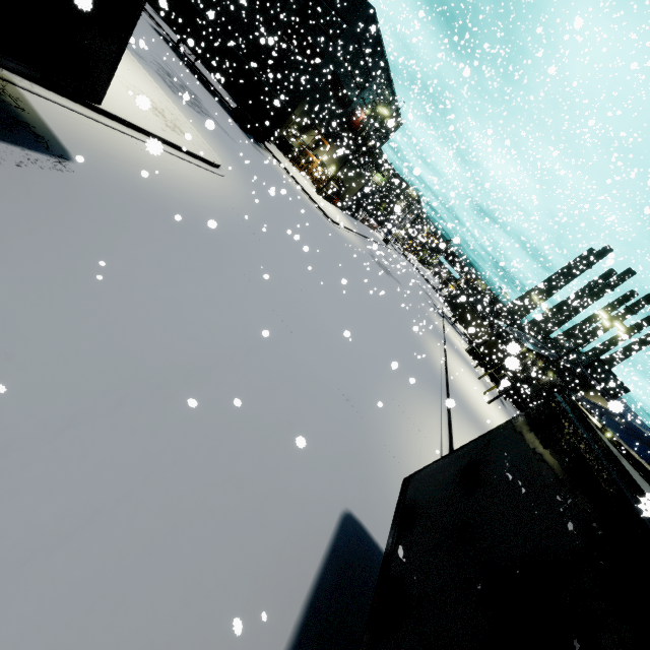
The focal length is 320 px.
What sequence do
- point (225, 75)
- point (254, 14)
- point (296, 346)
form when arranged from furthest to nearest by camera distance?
point (254, 14)
point (225, 75)
point (296, 346)

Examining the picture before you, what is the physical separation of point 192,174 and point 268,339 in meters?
7.93

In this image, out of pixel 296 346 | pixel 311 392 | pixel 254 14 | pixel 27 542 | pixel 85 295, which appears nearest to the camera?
pixel 27 542

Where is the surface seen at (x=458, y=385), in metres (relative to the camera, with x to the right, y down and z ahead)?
(8.80, 3.98, 21.42)

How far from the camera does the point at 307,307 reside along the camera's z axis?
11.7 meters

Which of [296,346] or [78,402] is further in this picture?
[296,346]

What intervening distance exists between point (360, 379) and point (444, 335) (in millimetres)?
26451

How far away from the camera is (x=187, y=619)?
11.1ft

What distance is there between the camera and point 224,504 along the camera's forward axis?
449 centimetres

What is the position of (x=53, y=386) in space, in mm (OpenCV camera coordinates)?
(-3262, 738, 3902)

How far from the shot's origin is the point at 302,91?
3306cm

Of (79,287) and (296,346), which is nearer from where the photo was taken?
(79,287)

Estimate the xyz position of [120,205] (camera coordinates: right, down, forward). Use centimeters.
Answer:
(-466, -272, 739)

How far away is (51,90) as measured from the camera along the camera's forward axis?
8.34m

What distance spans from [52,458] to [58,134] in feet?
25.5

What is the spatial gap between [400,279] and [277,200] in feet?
83.0

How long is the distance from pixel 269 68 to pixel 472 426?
126ft

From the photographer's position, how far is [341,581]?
5.06 metres

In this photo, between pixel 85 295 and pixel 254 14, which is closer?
pixel 85 295

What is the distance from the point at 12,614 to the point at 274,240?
1297cm

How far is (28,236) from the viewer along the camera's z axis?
506 centimetres

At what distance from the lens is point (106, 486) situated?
3.61 meters

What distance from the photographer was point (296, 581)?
14.8 ft
